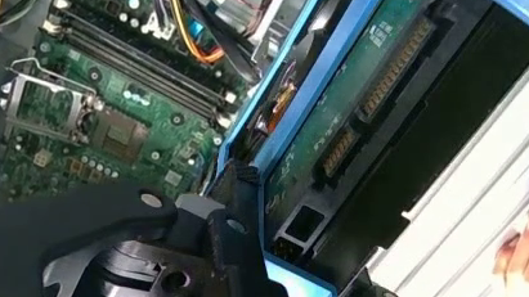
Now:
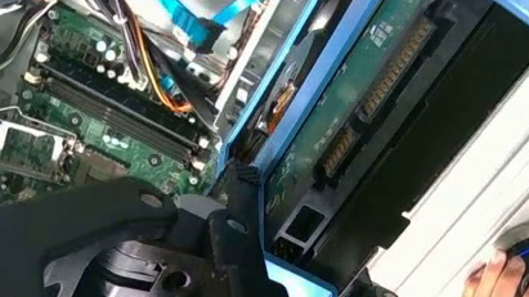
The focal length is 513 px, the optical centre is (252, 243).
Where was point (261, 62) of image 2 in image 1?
[291, 13]
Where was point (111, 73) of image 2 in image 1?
[134, 22]
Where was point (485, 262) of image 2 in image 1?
[520, 231]
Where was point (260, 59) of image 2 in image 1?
[290, 10]
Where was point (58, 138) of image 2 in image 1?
[77, 94]
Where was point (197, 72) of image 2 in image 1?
[227, 17]
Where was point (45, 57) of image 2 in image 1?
[65, 3]
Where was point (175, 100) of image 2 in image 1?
[203, 49]
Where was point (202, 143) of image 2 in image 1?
[229, 97]
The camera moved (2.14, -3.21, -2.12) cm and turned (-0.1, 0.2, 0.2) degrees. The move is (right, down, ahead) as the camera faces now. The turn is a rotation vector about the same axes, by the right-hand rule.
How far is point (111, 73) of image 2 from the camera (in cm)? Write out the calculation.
Same point in image 1: (134, 22)
Lens distortion: small
Corrected for the turn = (134, 22) rotated by (0.1, -0.2, -0.2) degrees = (131, 21)
Parallax in y = 21 - 73 = -52 px
Pixels from centre = 21 - 243 = -222 px
Depth = (focal length × move down - pixels from centre × move ahead) / parallax = (513 × (-3.21) - (-222) × (-2.12)) / (-52) = (-1646.73 - 470.64) / (-52) = -2117.37 / (-52) = 40.7 cm
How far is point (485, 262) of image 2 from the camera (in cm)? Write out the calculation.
Same point in image 1: (520, 231)
Lens distortion: small
Corrected for the turn = (520, 231) rotated by (0.1, -0.2, -0.2) degrees = (518, 229)
Parallax in x = 518 - 485 = 33 px
Pixels from centre = 518 - 252 = 266 px
Depth = (focal length × move right - pixels from centre × move ahead) / parallax = (513 × 2.14 - 266 × (-2.12)) / 33 = (1097.82 - (-563.92)) / 33 = 1661.74 / 33 = 50.4 cm
